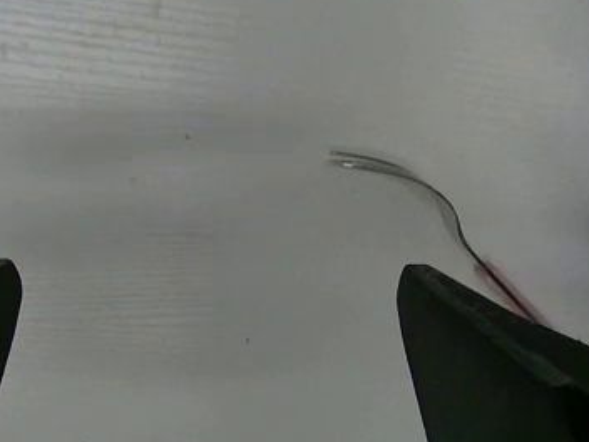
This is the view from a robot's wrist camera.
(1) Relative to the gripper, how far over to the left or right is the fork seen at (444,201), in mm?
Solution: right 108 millimeters
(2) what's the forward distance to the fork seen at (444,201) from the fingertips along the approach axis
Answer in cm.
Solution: about 12.1 centimeters
